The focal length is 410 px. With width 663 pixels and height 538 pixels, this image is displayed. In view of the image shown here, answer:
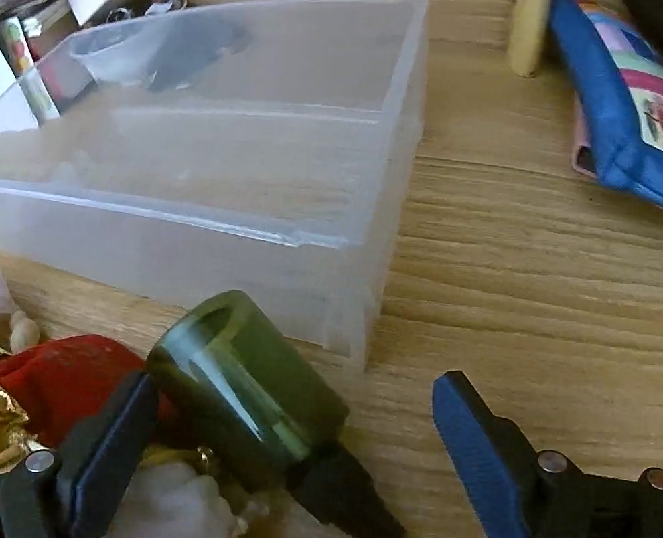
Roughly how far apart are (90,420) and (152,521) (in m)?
0.03

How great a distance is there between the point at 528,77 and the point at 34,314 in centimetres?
35.8

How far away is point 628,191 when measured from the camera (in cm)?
14.9

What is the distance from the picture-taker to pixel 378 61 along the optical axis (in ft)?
0.69

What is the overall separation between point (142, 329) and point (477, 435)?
145 mm

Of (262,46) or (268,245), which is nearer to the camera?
(268,245)

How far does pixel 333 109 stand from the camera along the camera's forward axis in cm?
24.1

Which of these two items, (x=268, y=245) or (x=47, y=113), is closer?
(x=268, y=245)

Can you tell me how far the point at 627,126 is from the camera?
0.14m

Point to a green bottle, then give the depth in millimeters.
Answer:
(254, 395), 100 millimeters

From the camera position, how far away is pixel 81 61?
0.25 meters

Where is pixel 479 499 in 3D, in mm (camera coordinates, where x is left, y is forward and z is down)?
(-34, 77, 50)

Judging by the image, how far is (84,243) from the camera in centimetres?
14.6

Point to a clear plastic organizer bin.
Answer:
[193,201]

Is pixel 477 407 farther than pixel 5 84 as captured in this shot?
No

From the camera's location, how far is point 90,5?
24.2 centimetres

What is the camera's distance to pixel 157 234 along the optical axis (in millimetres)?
116

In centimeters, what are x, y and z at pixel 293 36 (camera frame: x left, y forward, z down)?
(1.9, 20.7, -13.1)

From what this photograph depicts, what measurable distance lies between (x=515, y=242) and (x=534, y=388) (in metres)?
0.07
